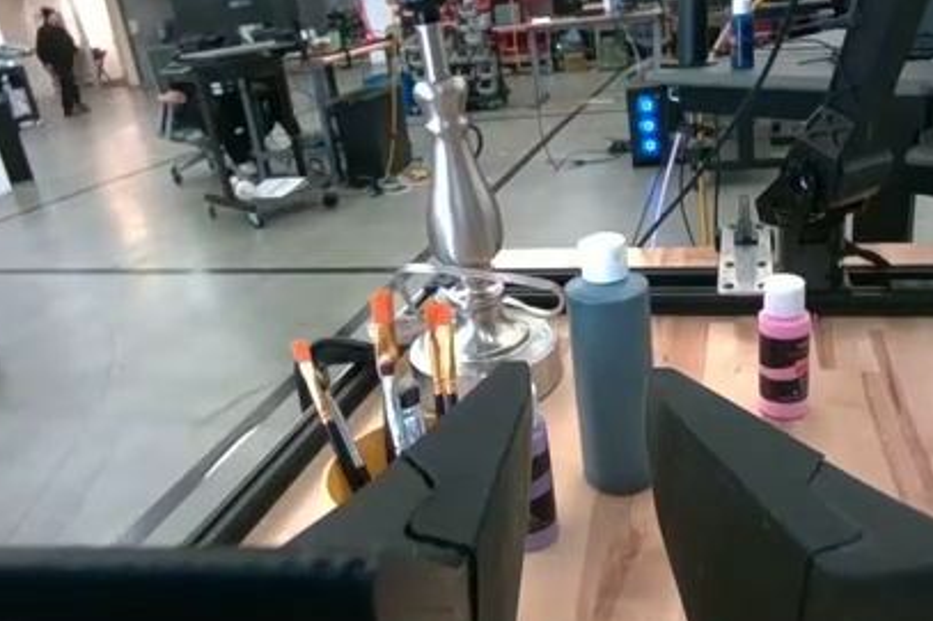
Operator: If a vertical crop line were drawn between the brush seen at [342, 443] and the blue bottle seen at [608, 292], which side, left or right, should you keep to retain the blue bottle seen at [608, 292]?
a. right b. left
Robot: a
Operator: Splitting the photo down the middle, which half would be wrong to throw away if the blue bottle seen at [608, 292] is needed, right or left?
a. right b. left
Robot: a
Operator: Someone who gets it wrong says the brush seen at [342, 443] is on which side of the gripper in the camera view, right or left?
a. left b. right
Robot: b
